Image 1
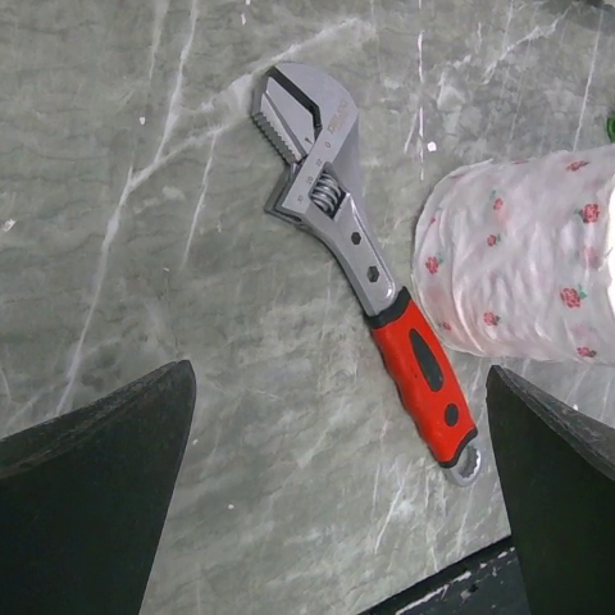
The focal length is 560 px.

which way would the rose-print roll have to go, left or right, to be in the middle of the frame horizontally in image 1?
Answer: left
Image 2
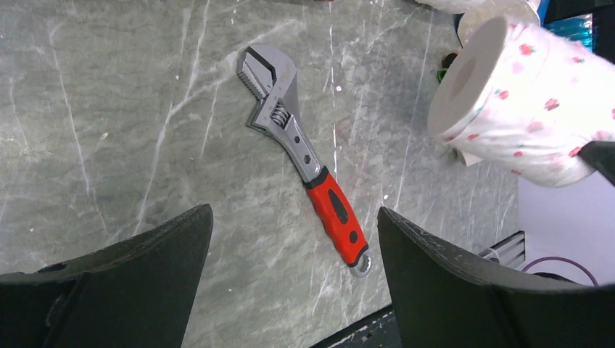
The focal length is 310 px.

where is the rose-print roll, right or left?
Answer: right
